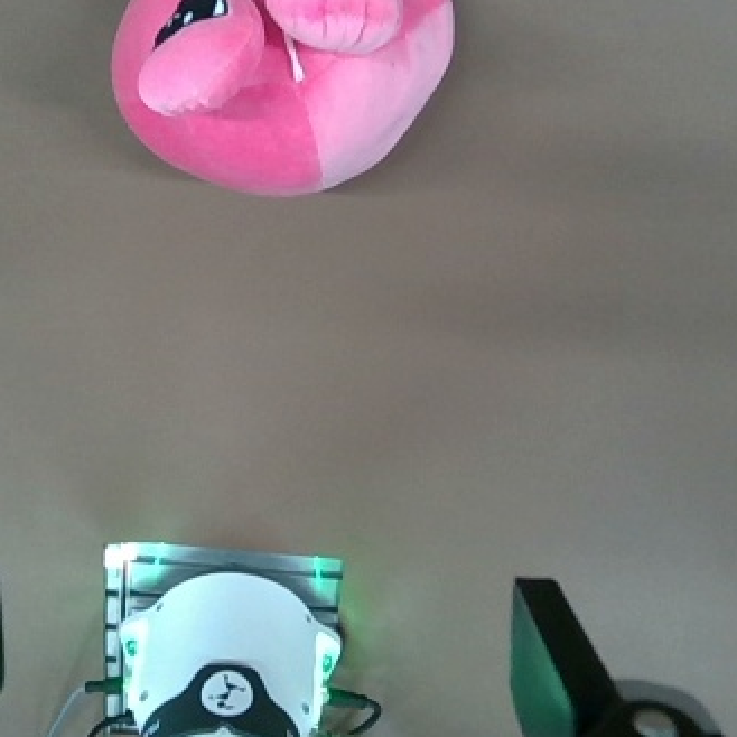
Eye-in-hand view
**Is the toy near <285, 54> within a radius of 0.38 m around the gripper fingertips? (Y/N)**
Y

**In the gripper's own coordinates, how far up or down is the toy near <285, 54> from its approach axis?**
up by 0.133 m

